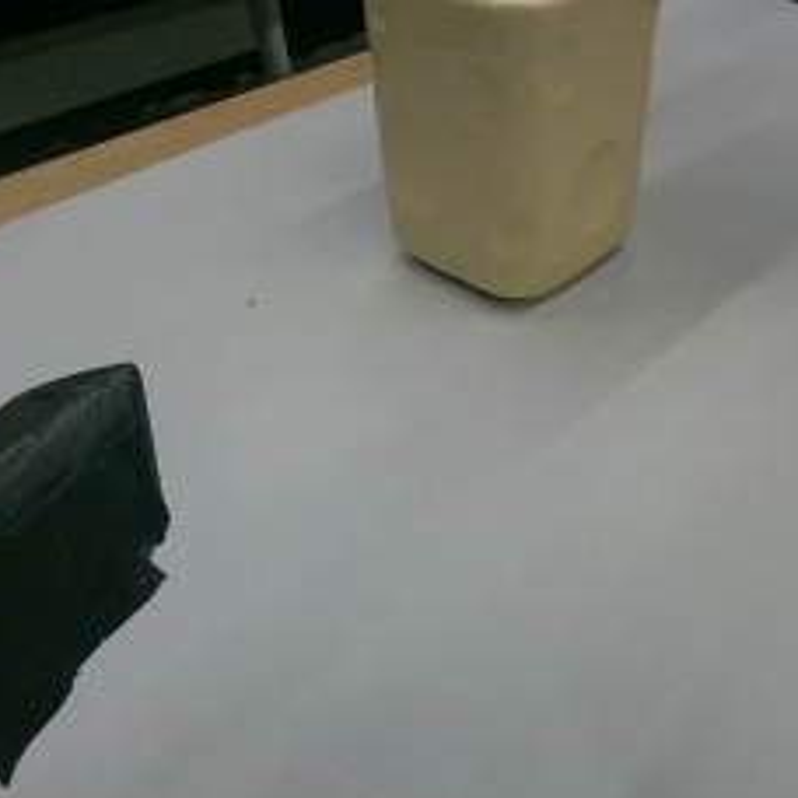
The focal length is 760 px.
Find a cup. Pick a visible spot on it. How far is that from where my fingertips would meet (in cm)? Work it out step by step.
Where the fingertips would meet: pixel (516, 387), depth: about 10.8 cm
Cup: pixel (512, 131), depth: about 24.4 cm
Forward = object depth - fingertip depth = 24.4 - 10.8 = 13.6 cm
Right of the fingertips: about 0.5 cm
Down from the fingertips: about -8.8 cm
Distance = sqrt(forward^2 + right^2 + down^2) = sqrt(13.6^2 + 0.5^2 + (-8.8)^2) = 16.2 cm
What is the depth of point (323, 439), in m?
0.249
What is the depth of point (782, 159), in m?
0.386
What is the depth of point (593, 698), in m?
0.184
